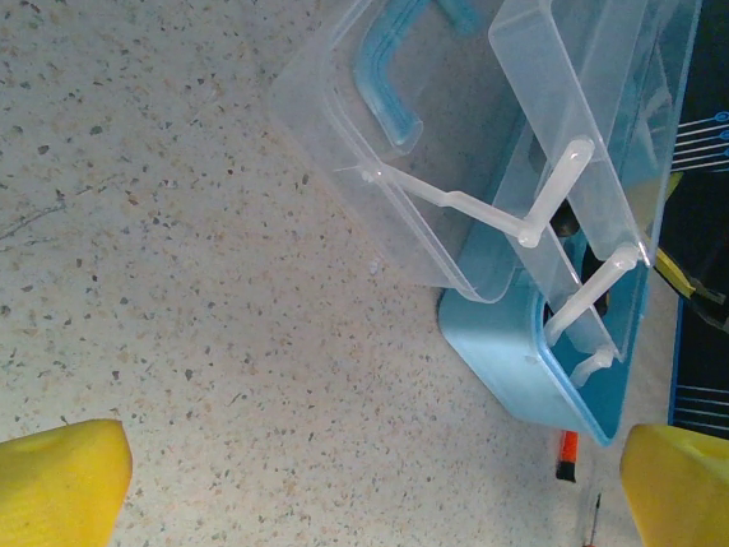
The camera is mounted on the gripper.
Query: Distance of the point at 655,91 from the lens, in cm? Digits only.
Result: 30.4
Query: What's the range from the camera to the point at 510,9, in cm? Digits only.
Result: 15.7
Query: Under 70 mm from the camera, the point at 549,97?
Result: no
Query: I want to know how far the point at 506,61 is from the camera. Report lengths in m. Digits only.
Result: 0.158
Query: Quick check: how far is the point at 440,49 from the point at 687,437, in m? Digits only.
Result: 0.302
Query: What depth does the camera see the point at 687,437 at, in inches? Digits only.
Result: 3.2
